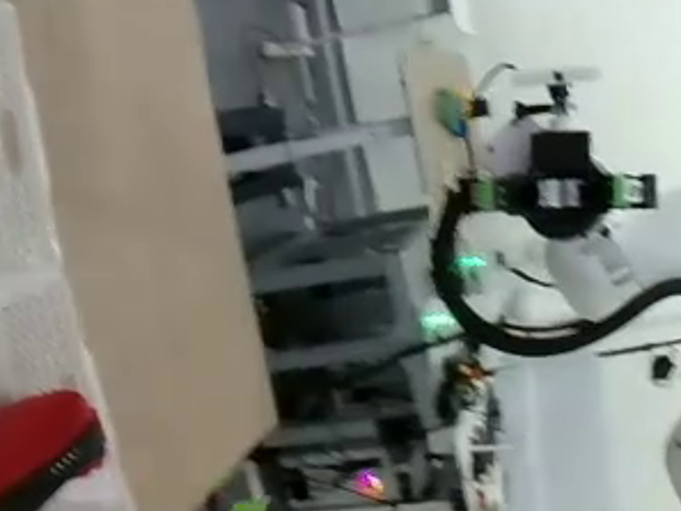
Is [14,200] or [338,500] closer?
[14,200]

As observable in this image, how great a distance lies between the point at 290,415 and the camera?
3000mm

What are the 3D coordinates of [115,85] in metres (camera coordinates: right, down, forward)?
(-0.246, -0.179, 0.870)

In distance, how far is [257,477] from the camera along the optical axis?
9.926 feet

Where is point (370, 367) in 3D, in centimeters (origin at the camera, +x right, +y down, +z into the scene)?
(9.9, 39.2, 290.4)

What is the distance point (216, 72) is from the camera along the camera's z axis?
321.1 cm

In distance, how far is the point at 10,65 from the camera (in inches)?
23.78

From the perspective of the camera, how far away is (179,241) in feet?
3.177

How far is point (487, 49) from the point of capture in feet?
12.819

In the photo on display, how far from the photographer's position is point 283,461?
3.034 metres

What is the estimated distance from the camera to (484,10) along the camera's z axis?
3872 mm

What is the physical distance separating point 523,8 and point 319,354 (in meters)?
2.129

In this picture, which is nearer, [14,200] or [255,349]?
[14,200]

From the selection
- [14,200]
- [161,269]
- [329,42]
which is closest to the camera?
[14,200]

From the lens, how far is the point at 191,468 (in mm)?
906

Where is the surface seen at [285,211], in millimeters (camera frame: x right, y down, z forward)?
(-235, -182, 3517)

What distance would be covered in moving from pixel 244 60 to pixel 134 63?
2.629 m

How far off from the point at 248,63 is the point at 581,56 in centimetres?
156.2

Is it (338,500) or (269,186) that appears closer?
(269,186)

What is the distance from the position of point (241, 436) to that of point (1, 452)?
1.708 ft

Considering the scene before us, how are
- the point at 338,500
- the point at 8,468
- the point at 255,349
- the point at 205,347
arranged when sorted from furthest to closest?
the point at 338,500, the point at 255,349, the point at 205,347, the point at 8,468

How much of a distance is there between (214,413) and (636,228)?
53.5 centimetres

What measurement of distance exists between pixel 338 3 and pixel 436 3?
82.0 cm
